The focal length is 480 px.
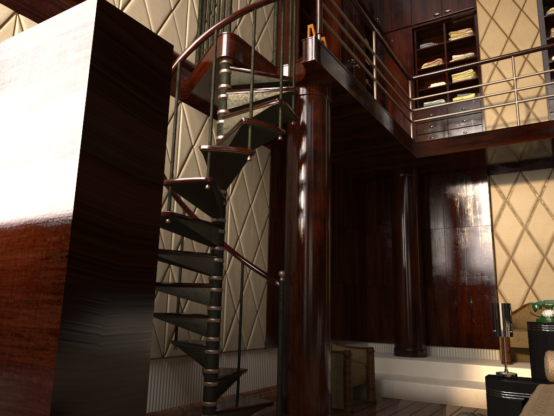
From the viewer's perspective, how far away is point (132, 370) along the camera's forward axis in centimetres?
134

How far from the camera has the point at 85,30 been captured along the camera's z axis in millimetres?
1359

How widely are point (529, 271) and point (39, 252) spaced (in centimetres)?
466

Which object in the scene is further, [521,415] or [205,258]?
[205,258]

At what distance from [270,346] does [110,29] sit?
3236 mm

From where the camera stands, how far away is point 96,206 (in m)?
1.29

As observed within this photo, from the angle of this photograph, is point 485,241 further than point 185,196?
Yes

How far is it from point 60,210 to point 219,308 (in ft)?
5.06

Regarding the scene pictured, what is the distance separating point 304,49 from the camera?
3007mm

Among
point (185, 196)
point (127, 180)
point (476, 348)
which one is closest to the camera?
point (127, 180)

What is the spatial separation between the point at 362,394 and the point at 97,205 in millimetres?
3215

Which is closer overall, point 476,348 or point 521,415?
point 521,415

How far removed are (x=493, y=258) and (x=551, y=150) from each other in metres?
1.16

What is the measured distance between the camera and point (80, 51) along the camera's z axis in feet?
4.43

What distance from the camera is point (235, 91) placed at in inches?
115

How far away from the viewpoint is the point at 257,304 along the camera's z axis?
402 centimetres

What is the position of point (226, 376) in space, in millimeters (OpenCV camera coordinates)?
(-284, 954, 2726)

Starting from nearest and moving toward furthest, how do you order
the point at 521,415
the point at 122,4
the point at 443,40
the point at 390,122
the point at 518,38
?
1. the point at 521,415
2. the point at 122,4
3. the point at 390,122
4. the point at 518,38
5. the point at 443,40

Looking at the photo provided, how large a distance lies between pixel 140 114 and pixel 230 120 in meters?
1.43

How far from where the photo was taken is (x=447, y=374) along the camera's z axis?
4237mm

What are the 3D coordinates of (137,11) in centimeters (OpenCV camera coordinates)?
(-92, -129, 315)

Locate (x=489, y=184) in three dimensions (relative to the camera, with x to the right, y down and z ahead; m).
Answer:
(2.24, -0.25, 5.07)

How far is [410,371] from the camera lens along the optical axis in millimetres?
4405
